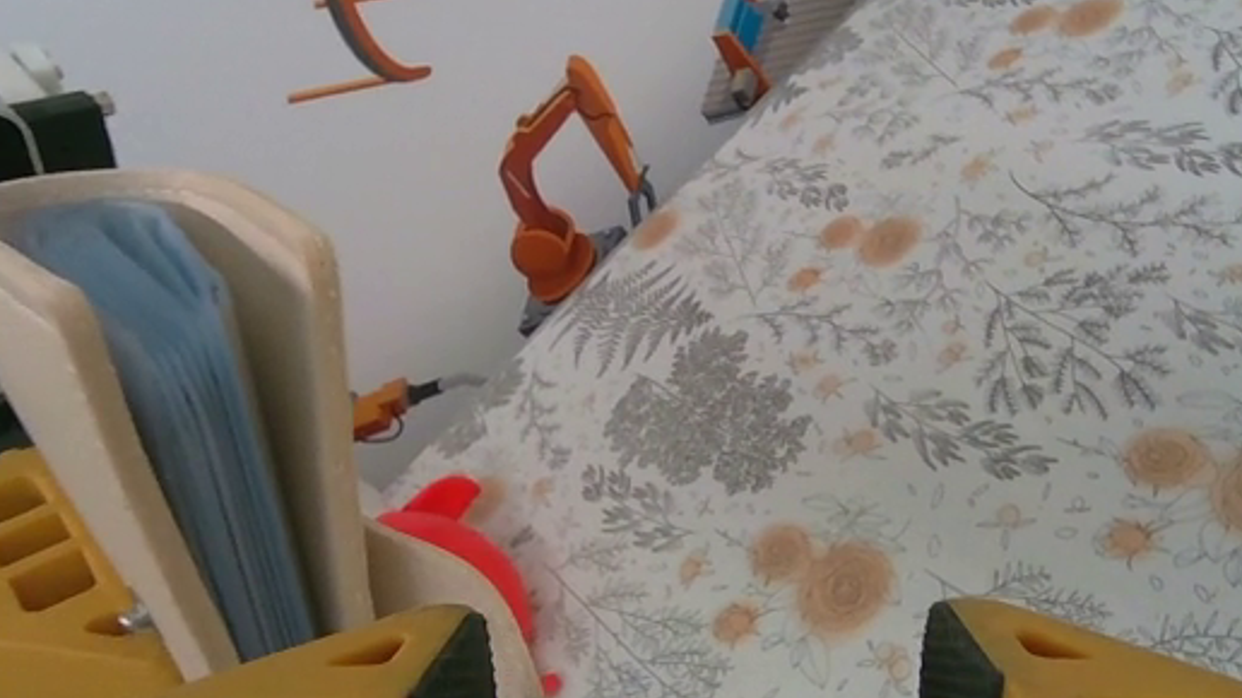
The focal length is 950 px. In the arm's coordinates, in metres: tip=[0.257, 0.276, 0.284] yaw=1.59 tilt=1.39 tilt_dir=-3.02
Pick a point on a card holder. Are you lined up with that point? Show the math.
Card holder: at (75, 330)
Where the gripper would land if lowered vertically: below the picture
Gap right in the picture ≈ -0.040 m
Gap up in the picture ≈ 0.020 m
Picture right, in the arm's axes = (cos(yaw), sin(yaw)) = (cos(1.59), sin(1.59)) = (-0.019, 1.000)
Picture up, in the arm's axes = (-sin(yaw), cos(yaw)) = (-1.000, -0.019)
Move = gap right × picture right + gap up × picture up = -0.040 × (-0.019, 1.000) + 0.020 × (-1.000, -0.019) = (-0.019, -0.040) m
Target = tip + move = (0.257, 0.276) + (-0.019, -0.040) = (0.238, 0.236) m
Distance to move = √((-0.019)² + (-0.040)²) = 0.044 m
Lined up (within 0.02 m)? 0.044 ≥ 0.02, so no
